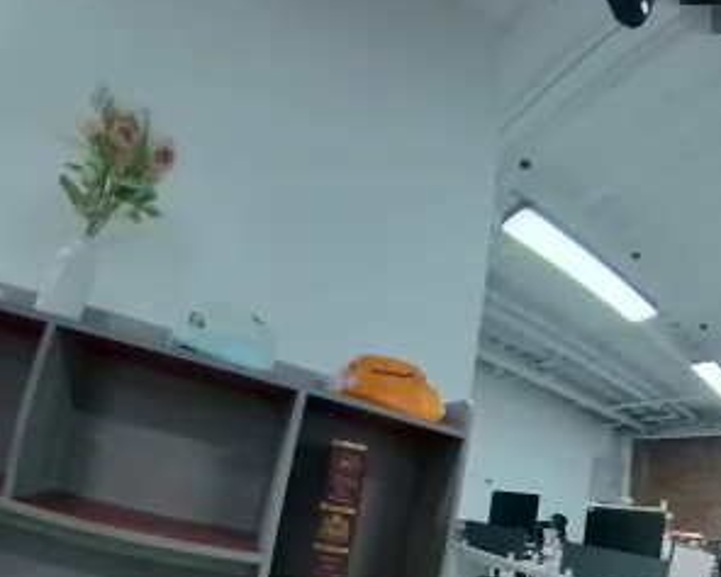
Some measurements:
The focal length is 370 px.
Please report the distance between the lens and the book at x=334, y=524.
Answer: 364mm
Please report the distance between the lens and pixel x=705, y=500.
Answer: 3061mm
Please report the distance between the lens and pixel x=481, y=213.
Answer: 911mm
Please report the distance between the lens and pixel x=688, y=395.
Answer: 3379mm
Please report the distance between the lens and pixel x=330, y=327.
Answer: 640mm
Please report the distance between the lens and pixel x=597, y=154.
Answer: 1800mm
